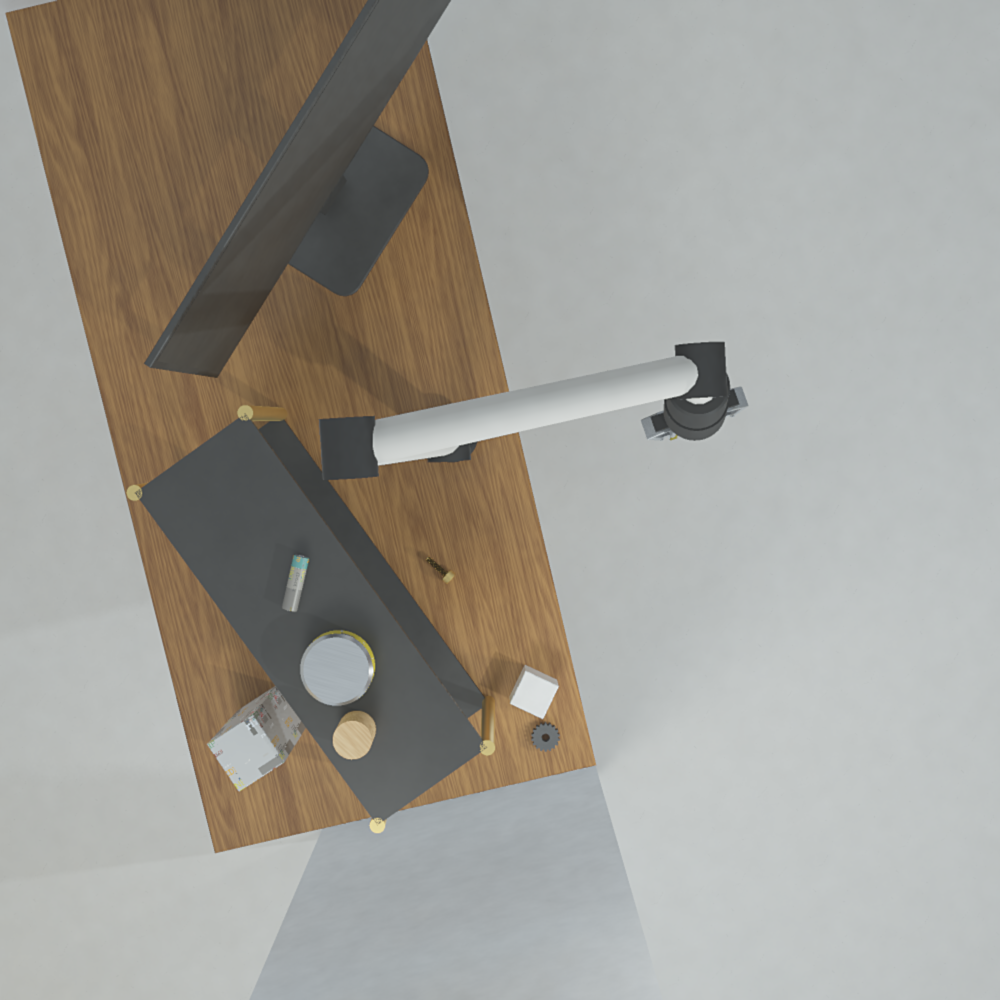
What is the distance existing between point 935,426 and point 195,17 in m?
1.641

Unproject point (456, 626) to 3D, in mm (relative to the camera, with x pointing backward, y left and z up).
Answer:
(-1937, 60, -175)

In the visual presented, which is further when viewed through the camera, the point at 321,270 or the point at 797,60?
the point at 797,60

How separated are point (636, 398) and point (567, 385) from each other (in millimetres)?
80

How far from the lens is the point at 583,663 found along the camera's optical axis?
2809 mm

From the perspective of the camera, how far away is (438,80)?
2.743 meters

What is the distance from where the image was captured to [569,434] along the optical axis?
109.57 inches

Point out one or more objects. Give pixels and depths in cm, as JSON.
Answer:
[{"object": "cylinder", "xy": [354, 735], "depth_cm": 161.4}, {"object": "monitor", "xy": [312, 189], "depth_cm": 167.6}]

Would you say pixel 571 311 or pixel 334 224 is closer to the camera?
pixel 334 224

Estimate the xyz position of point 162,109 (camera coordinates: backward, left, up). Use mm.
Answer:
(-1896, 458, 530)

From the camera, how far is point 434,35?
8.983 feet

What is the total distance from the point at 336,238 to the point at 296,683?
0.618 m

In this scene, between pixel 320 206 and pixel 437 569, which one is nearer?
pixel 320 206

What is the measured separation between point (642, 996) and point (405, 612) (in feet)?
1.926

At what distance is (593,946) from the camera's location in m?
1.895

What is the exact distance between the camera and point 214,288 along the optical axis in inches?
59.59

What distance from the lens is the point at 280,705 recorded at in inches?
74.19

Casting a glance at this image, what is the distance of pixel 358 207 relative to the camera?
1894 mm
